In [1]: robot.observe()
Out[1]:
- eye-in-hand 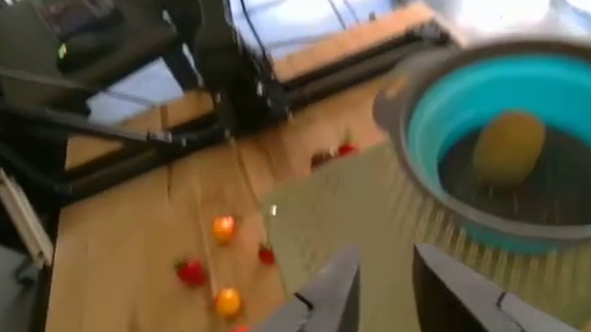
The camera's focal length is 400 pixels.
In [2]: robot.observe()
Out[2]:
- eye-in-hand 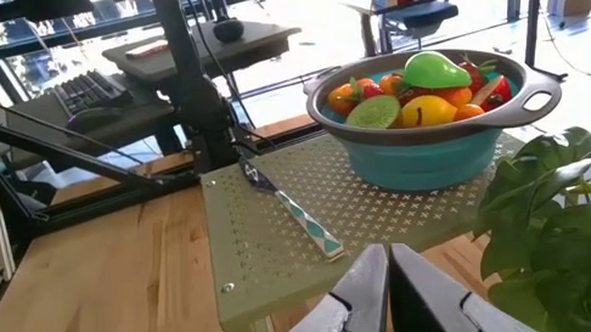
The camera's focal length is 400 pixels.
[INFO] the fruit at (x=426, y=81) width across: 3.2 cm
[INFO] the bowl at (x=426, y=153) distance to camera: 30.0 cm
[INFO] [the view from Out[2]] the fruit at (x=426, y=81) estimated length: 5.3 cm
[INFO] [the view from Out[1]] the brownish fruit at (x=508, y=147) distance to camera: 30.8 cm
